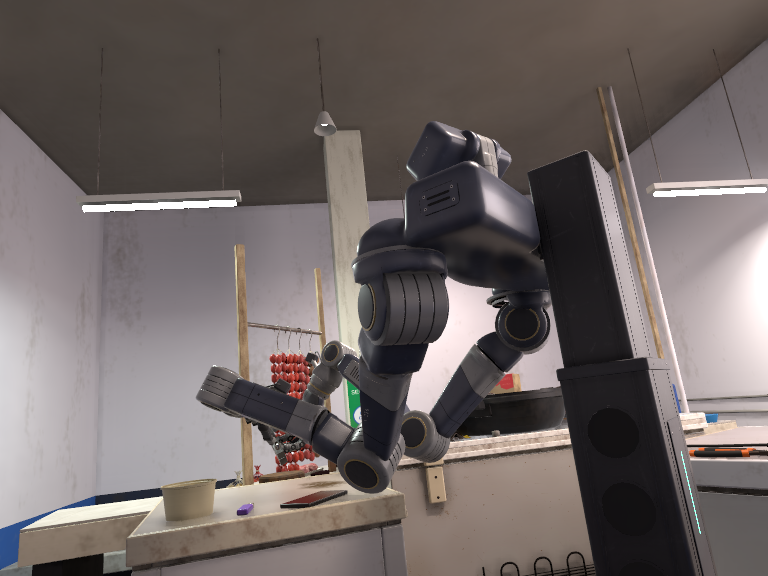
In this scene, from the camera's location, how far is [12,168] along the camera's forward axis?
265.8 cm

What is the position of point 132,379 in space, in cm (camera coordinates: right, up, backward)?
(-178.0, -64.7, -359.4)

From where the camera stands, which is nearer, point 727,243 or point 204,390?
point 204,390

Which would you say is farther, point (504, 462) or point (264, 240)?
point (264, 240)

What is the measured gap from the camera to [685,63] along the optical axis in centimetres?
280.7

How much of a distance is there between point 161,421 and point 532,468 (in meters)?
2.872

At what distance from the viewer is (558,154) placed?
3.715 m

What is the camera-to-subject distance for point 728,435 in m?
1.302

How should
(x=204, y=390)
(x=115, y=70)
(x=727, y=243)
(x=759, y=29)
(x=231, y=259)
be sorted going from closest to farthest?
(x=204, y=390) < (x=115, y=70) < (x=759, y=29) < (x=727, y=243) < (x=231, y=259)

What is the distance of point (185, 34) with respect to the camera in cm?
222.9

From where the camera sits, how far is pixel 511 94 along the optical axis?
2922 mm

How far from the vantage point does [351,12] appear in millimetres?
2205

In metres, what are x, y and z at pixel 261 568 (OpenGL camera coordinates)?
(-0.228, -0.523, -0.947)

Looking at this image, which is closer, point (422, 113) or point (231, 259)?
point (422, 113)

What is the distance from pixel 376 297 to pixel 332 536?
23.97 inches

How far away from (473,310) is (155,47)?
109.95 inches

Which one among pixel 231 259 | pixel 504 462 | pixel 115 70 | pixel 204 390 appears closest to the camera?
pixel 204 390

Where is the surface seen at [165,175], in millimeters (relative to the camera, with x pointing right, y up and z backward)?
(-1471, 757, -3419)

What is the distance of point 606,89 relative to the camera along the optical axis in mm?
2972

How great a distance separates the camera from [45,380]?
2.844 metres

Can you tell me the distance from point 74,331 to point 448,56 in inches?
110.15

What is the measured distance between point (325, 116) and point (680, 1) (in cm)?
172.8

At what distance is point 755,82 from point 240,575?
10.986 feet
